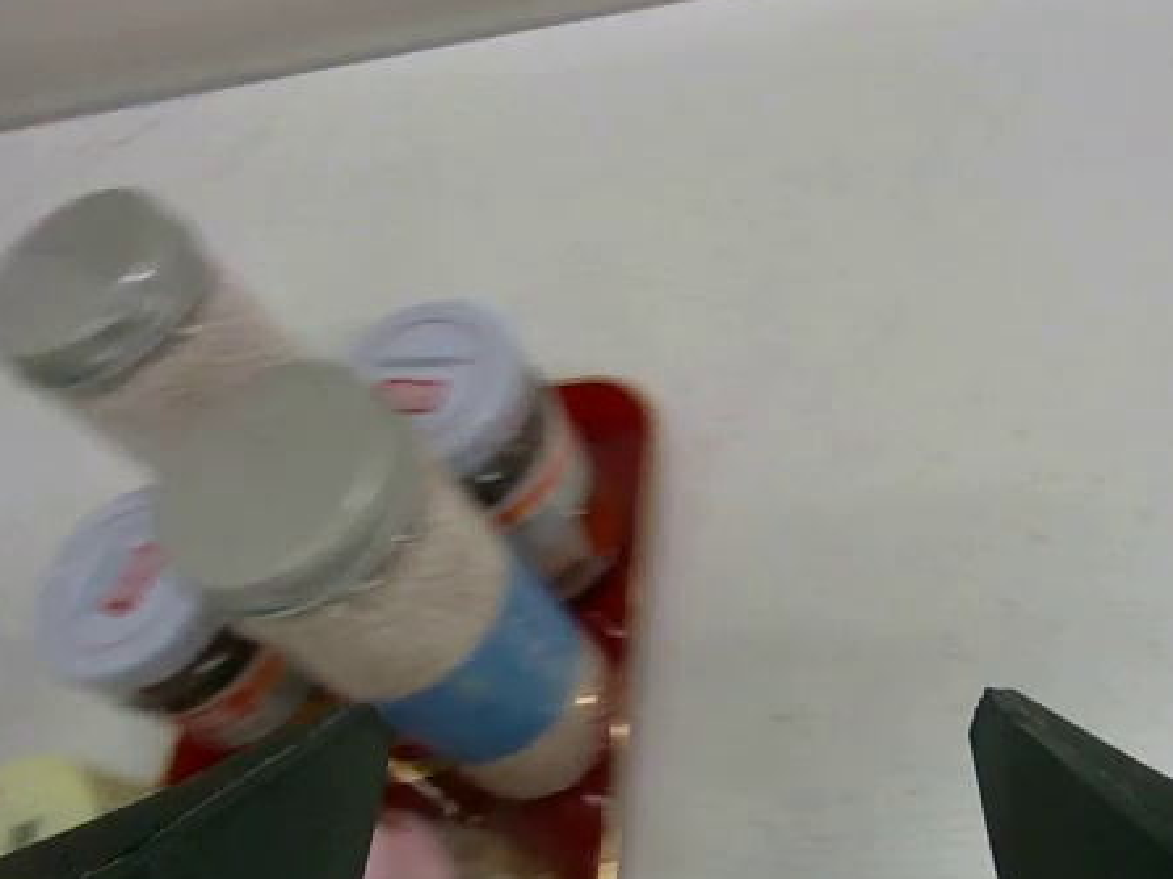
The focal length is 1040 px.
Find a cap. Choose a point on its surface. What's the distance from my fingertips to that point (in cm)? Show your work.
Where the fingertips would meet: at (675, 720), depth ≈ 14.9 cm
Cap: at (90, 289), depth ≈ 26.3 cm
Forward = object depth − fingertip depth = 26.3 − 14.9 = 11.4 cm
Right of the fingertips ≈ -15.4 cm
Down from the fingertips ≈ -9.6 cm
Distance = √(forward² + right² + down²) = √(11.4² + (-15.4)² + (-9.6)²) = 21.4 cm
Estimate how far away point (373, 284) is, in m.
0.473
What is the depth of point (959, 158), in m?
0.415
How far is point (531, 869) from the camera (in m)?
0.298
